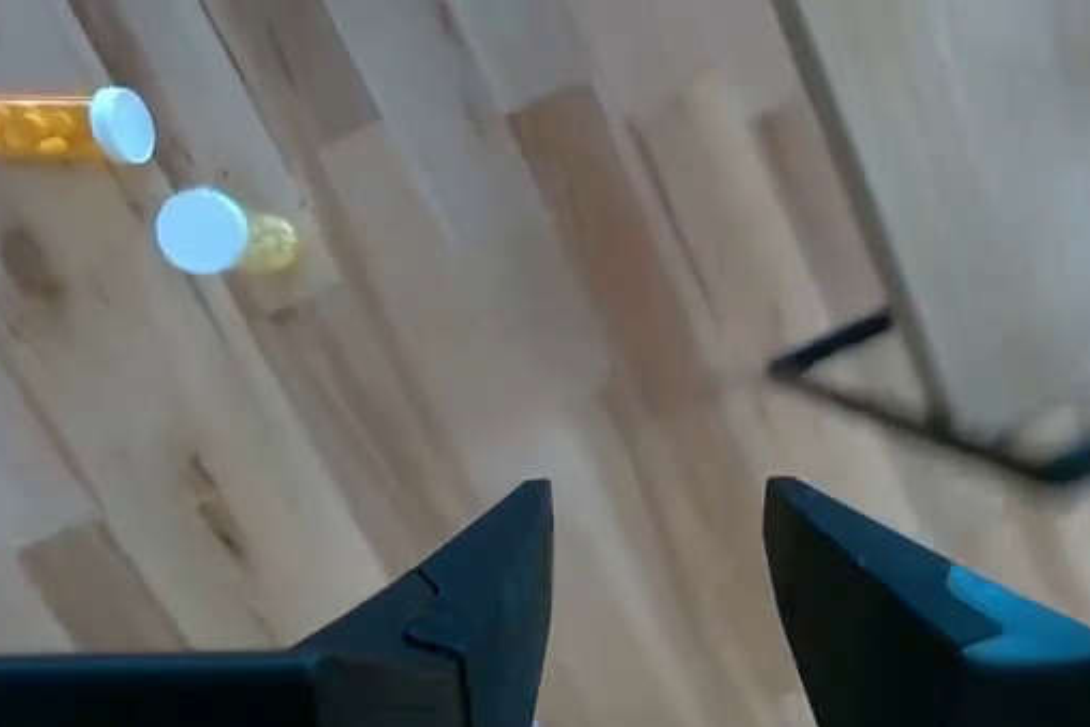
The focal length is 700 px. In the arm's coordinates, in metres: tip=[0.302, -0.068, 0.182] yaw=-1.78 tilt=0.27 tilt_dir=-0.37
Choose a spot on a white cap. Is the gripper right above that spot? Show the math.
White cap: at (121, 116)
Where the gripper would land: (609, 387)
Error right in the picture ≈ -0.181 m
Error up in the picture ≈ 0.104 m
Picture right, in the arm's axes = (cos(yaw), sin(yaw)) = (cos(-1.78), sin(-1.78)) = (-0.208, -0.978)
Picture up, in the arm's axes = (-sin(yaw), cos(yaw)) = (0.978, -0.208)
Move = error right × picture right + error up × picture up = -0.181 × (-0.208, -0.978) + 0.104 × (0.978, -0.208) = (0.139, 0.155) m
Target = tip + move = (0.302, -0.068) + (0.139, 0.155) = (0.441, 0.087) m
Length of the move = √(0.139² + 0.155²) = 0.208 m
Lined up (within 0.02 m)? 0.208 ≥ 0.02, so no
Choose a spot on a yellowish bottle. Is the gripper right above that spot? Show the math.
Yellowish bottle: at (16, 127)
Where the gripper would land: (609, 387)
Error right in the picture ≈ -0.223 m
Error up in the picture ≈ 0.100 m
Picture right, in the arm's axes = (cos(yaw), sin(yaw)) = (cos(-1.78), sin(-1.78)) = (-0.208, -0.978)
Picture up, in the arm's axes = (-sin(yaw), cos(yaw)) = (0.978, -0.208)
Move = error right × picture right + error up × picture up = -0.223 × (-0.208, -0.978) + 0.100 × (0.978, -0.208) = (0.144, 0.197) m
Target = tip + move = (0.302, -0.068) + (0.144, 0.197) = (0.446, 0.129) m
Length of the move = √(0.144² + 0.197²) = 0.244 m
Lined up (within 0.02 m)? 0.244 ≥ 0.02, so no
